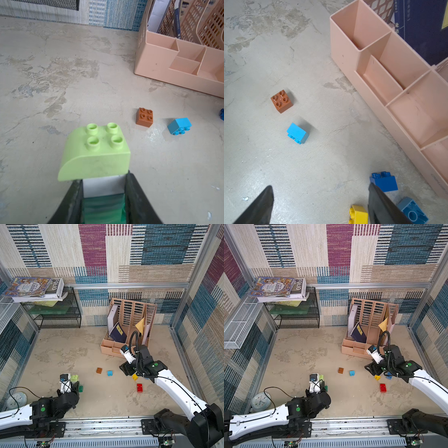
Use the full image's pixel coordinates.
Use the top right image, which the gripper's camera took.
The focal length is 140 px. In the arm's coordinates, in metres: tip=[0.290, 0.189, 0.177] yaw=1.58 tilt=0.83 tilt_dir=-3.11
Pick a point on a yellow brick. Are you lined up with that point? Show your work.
Yellow brick: at (359, 221)
Spot straight below the gripper: (323, 183)
Error right in the picture ≈ 0.053 m
Error up in the picture ≈ -0.045 m
Picture right, in the arm's axes = (cos(yaw), sin(yaw)) = (cos(1.58), sin(1.58)) = (-0.009, 1.000)
Picture up, in the arm's axes = (-sin(yaw), cos(yaw)) = (-1.000, -0.009)
Move = error right × picture right + error up × picture up = 0.053 × (-0.009, 1.000) + (-0.045) × (-1.000, -0.009) = (0.045, 0.053) m
Goal = tip + move = (0.290, 0.189) + (0.045, 0.053) = (0.335, 0.242) m
Length of the move = √(0.045² + 0.053²) = 0.070 m
Lined up (within 0.02 m)? 0.070 ≥ 0.02, so no
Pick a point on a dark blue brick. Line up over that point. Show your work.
Dark blue brick: at (384, 181)
Spot straight below the gripper: (323, 183)
Error right in the picture ≈ 0.094 m
Error up in the picture ≈ 0.005 m
Picture right, in the arm's axes = (cos(yaw), sin(yaw)) = (cos(1.58), sin(1.58)) = (-0.009, 1.000)
Picture up, in the arm's axes = (-sin(yaw), cos(yaw)) = (-1.000, -0.009)
Move = error right × picture right + error up × picture up = 0.094 × (-0.009, 1.000) + 0.005 × (-1.000, -0.009) = (-0.006, 0.094) m
Goal = tip + move = (0.290, 0.189) + (-0.006, 0.094) = (0.284, 0.283) m
Length of the move = √((-0.006)² + 0.094²) = 0.094 m
Lined up before the move (within 0.02 m)? 0.094 ≥ 0.02, so no
